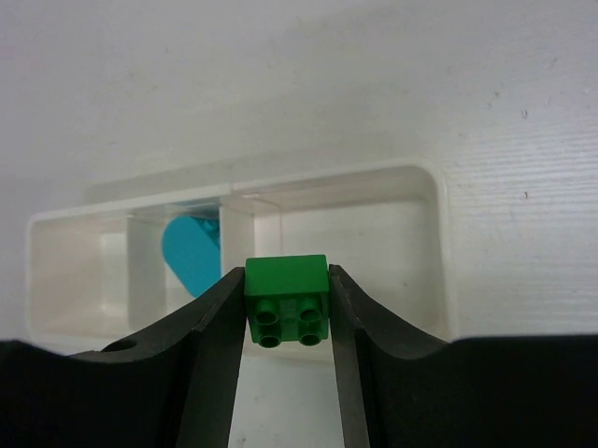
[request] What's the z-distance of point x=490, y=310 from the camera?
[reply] About 20.2 cm
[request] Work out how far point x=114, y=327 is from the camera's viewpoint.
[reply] About 32.1 cm
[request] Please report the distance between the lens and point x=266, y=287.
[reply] About 13.6 cm
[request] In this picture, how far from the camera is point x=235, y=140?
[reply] About 28.0 cm
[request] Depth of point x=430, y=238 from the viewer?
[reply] About 21.5 cm
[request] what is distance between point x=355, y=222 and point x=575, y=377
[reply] About 20.4 cm
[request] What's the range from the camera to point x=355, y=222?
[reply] About 23.5 cm
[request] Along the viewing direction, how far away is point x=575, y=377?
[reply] About 3.2 cm
